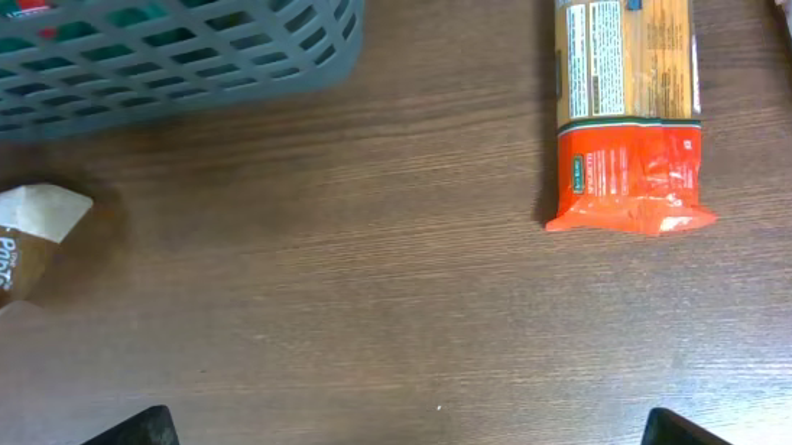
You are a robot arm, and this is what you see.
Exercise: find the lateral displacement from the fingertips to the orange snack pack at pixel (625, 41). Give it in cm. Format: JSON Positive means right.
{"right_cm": 13.3}

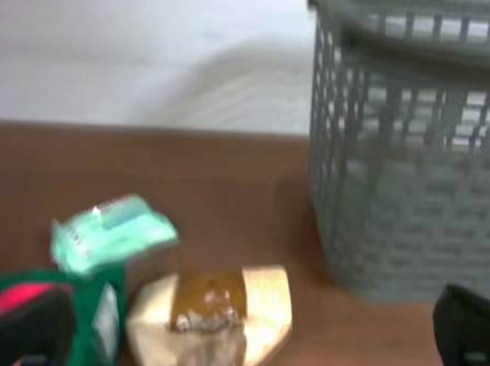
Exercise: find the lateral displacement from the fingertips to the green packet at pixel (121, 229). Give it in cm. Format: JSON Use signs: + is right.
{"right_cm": -15.6}

